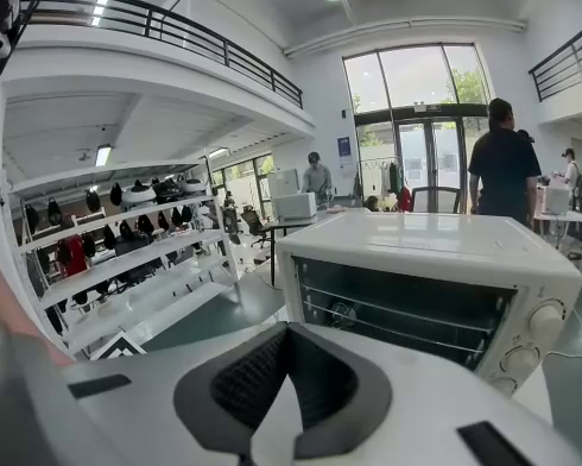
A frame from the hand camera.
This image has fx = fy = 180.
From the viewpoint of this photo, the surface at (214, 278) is 2.93 m away.
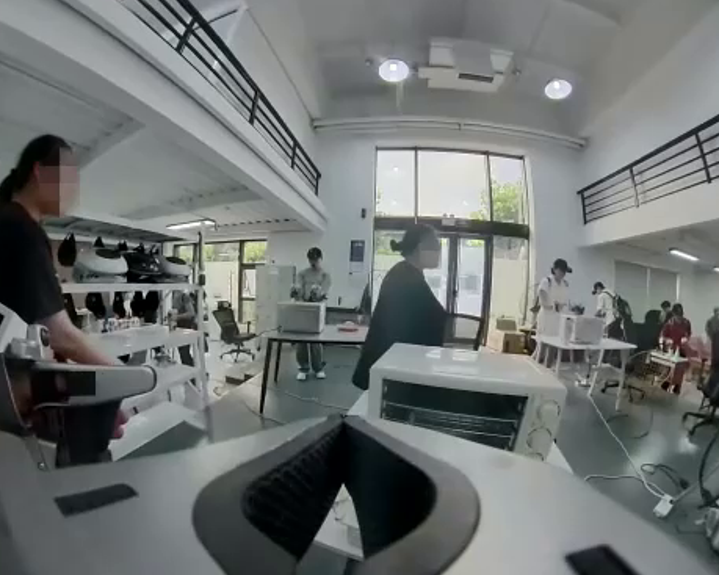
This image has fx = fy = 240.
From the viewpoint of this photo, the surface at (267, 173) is 2.80 m away.
